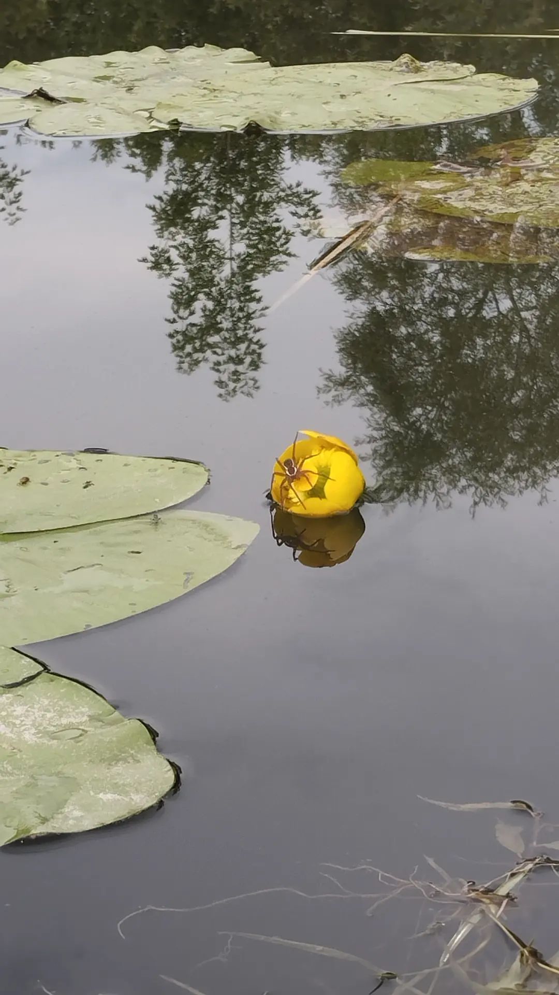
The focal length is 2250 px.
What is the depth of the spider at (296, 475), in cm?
121.2
